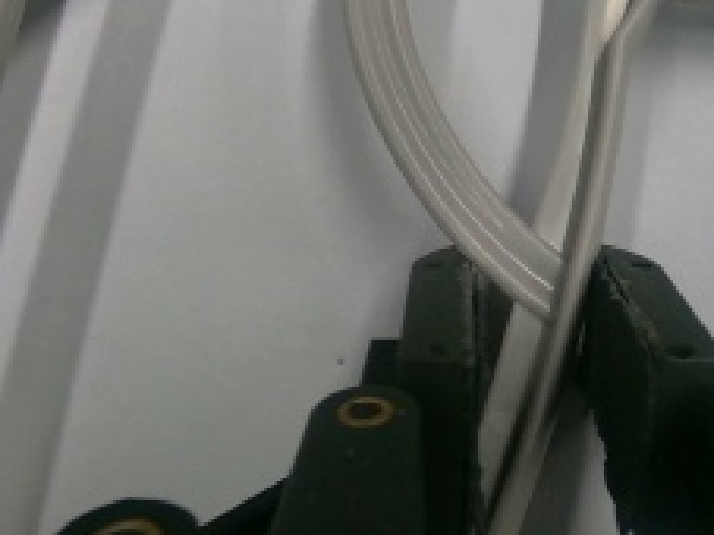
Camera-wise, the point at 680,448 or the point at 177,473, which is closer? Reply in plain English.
Should be the point at 680,448.
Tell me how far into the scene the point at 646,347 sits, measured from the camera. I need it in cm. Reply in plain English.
It's about 6.9 centimeters away.
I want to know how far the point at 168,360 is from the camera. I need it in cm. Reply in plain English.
The point at 168,360 sits about 11.7 centimeters away.
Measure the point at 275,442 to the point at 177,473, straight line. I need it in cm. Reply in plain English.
Around 1.6 centimeters, point to point.
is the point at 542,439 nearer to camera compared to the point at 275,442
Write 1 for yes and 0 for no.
1
